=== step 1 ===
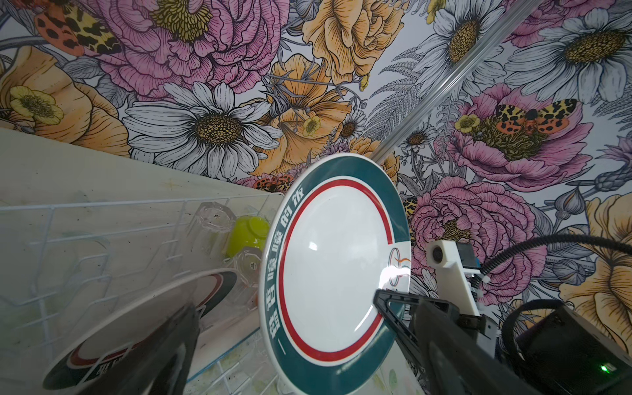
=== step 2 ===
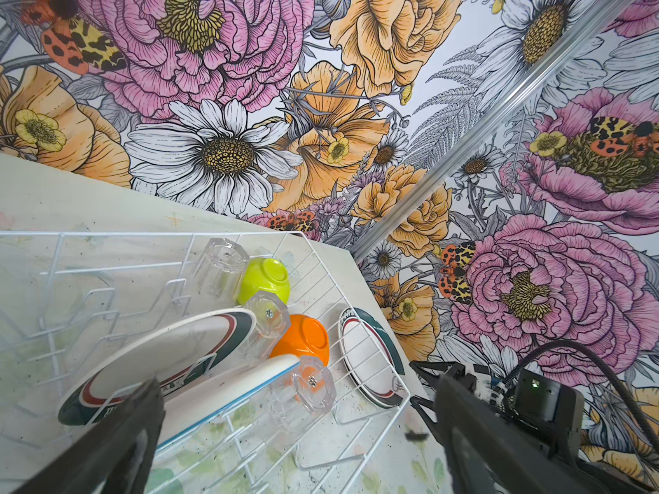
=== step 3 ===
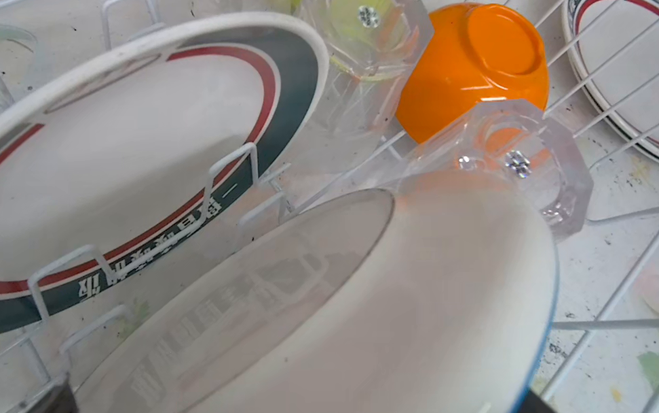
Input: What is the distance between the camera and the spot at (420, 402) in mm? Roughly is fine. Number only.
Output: 79
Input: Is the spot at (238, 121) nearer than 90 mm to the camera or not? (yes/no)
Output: no
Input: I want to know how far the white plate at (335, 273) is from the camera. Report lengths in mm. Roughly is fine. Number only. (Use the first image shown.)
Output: 216
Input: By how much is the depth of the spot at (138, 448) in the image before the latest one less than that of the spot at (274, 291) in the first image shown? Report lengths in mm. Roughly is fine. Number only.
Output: 77
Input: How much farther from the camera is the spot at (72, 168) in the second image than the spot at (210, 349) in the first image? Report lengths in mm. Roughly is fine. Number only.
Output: 265
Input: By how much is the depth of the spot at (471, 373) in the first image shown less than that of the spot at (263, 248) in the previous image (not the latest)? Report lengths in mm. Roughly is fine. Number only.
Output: 576
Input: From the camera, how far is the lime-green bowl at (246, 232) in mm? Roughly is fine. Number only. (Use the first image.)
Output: 445
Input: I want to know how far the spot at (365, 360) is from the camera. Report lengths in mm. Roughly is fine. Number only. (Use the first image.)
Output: 216
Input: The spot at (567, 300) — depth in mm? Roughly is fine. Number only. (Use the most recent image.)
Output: 340
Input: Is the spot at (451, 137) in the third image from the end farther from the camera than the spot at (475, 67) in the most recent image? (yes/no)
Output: yes
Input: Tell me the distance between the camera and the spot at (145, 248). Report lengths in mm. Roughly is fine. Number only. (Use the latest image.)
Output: 231
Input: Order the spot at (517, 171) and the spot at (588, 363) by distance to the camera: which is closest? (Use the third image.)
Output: spot at (517, 171)
